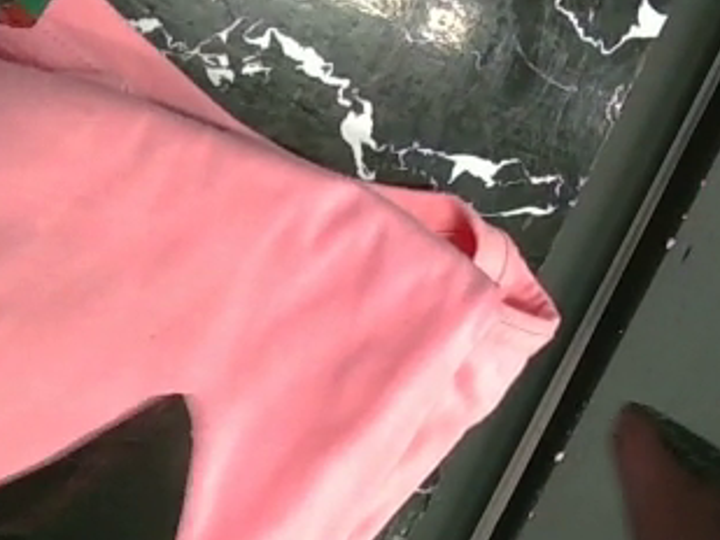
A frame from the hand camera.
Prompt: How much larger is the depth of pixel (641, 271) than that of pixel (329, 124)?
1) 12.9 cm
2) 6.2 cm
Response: 2) 6.2 cm

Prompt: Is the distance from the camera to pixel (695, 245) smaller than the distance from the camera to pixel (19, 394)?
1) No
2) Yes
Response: 1) No

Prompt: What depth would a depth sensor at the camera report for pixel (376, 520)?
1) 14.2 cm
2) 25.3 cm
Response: 2) 25.3 cm

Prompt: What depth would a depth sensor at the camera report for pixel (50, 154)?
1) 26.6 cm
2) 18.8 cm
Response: 2) 18.8 cm

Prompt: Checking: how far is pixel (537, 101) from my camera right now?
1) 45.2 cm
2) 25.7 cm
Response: 2) 25.7 cm

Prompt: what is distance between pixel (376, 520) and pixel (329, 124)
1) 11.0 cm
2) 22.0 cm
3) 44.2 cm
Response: 1) 11.0 cm

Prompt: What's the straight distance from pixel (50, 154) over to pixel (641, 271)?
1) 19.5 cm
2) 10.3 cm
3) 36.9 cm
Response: 1) 19.5 cm

